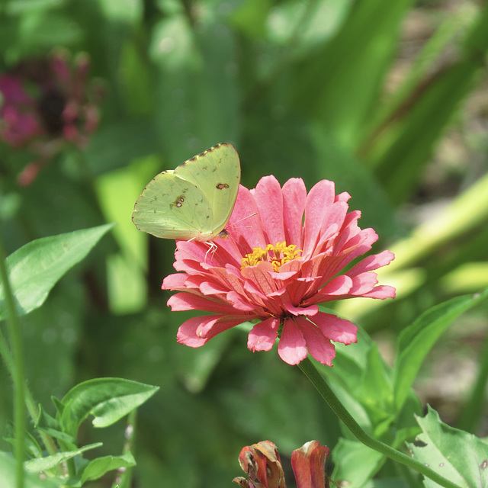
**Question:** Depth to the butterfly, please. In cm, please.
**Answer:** approximately 35.0 cm

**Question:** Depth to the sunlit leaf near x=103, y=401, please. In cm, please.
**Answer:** approximately 31.3 cm

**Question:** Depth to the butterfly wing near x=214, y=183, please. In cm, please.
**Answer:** approximately 33.7 cm

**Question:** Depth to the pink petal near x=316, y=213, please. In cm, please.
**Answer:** approximately 32.8 cm

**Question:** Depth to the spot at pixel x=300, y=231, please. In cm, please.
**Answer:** approximately 34.1 cm

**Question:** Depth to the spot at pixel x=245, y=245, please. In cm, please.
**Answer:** approximately 35.4 cm

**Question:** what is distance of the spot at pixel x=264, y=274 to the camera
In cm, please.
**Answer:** approximately 29.6 cm

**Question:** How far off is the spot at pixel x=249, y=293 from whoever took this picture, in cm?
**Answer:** approximately 29.7 cm

